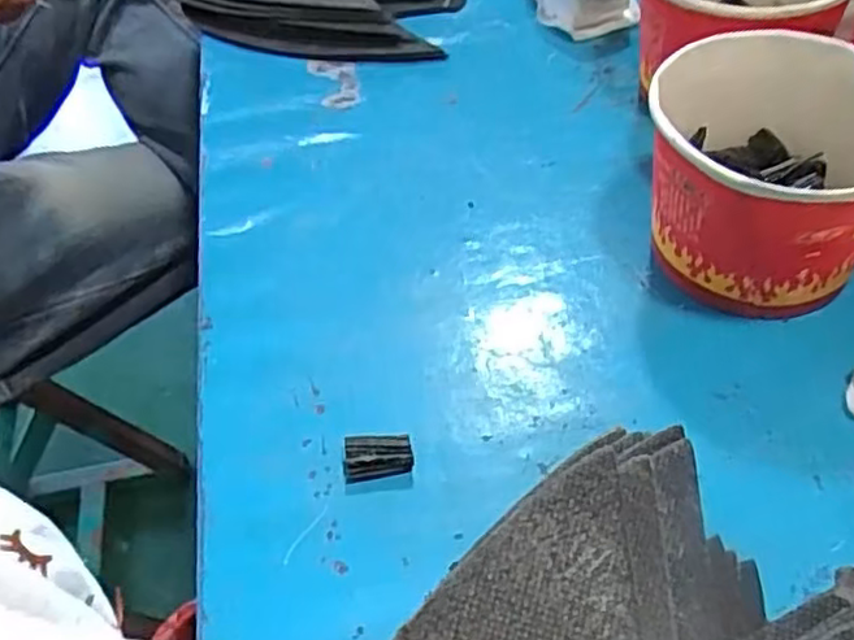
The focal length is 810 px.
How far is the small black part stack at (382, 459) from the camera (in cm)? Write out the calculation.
Edge pixels: (342, 461), (414, 455)
Real size ≈ 2.8 cm
Apparent size = √((414 - 342)² + (461 - 455)²) = 72 px
Depth = focal length · real size / apparent size = 810 · 2.8 / 72 = 31.5 cm
